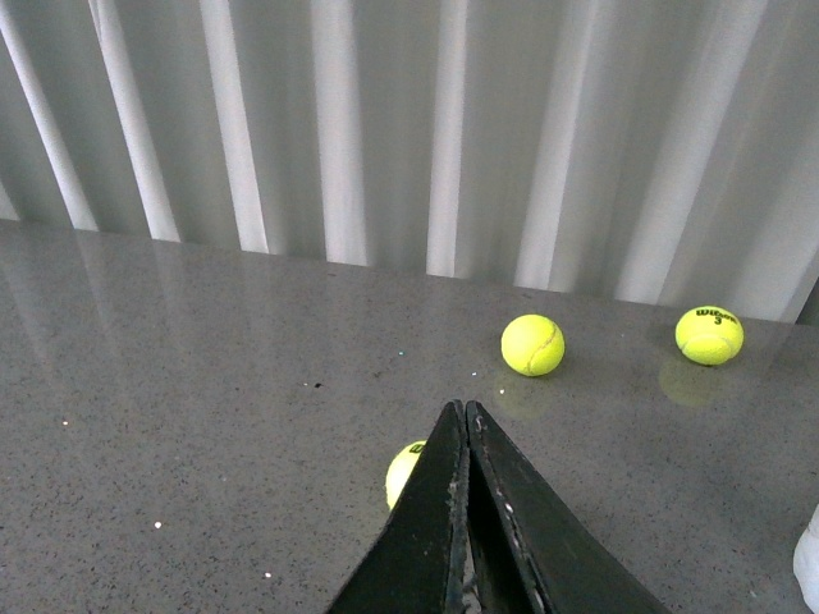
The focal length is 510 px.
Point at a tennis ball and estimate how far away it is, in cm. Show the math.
Location: (532, 346)
Edges: (502, 345), (564, 345)
Size in the image = 564 - 502 = 62 px
True size ≈ 6.5 cm
Distance from the camera = focal length * true size / size in the image = 510 * 6.5 / 62 = 53.5 cm
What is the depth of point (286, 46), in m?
0.634
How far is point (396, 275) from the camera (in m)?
0.754
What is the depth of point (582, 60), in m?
0.567
